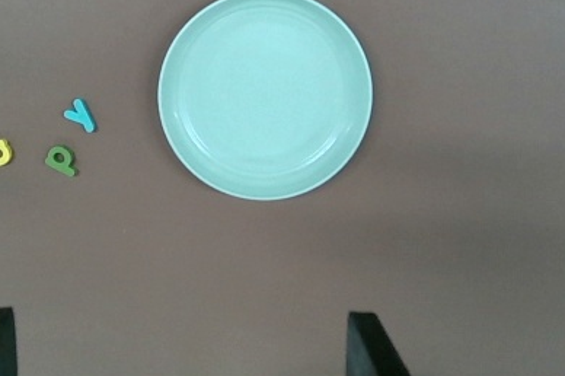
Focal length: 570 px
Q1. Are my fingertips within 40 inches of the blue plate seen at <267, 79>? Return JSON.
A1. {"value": true}

